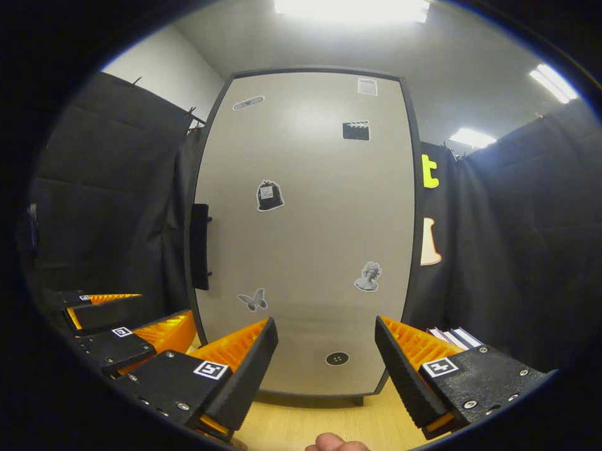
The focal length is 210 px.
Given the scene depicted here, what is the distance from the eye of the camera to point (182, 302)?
784 mm

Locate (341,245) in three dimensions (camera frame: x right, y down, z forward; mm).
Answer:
(56, 32, 274)

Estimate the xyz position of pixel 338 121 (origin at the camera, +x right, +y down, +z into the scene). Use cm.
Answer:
(5.6, -19.1, 27.8)

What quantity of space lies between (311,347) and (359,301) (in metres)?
0.13

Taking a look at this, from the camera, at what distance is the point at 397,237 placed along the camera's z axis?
26.3cm

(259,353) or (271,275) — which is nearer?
(259,353)

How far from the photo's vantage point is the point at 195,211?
27.5cm

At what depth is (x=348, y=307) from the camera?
0.890 ft

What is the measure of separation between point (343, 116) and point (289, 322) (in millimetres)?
384

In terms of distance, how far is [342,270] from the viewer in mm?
273

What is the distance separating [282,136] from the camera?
0.29m

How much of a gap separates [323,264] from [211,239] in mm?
180

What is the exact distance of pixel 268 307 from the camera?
28.7 centimetres

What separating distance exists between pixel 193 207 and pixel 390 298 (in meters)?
0.34

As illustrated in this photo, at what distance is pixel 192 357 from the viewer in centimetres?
7.7

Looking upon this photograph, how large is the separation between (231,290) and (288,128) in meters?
0.31

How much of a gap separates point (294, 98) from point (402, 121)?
0.19m

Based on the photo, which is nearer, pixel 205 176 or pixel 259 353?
pixel 259 353

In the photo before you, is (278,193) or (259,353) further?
(278,193)

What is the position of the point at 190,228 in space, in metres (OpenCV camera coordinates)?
(-0.169, 0.004, 0.276)

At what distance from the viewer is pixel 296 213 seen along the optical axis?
0.932 feet
